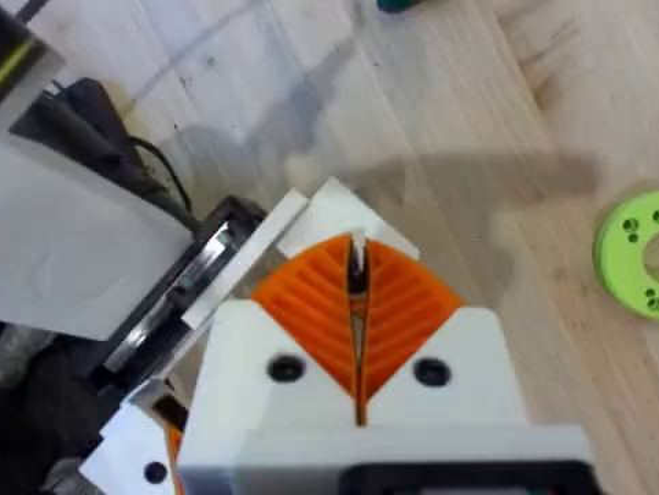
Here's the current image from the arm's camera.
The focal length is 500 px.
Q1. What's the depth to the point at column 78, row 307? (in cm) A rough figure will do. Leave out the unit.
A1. 19

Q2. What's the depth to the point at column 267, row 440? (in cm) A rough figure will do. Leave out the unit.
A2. 10

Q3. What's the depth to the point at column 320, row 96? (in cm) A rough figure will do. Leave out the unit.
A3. 38

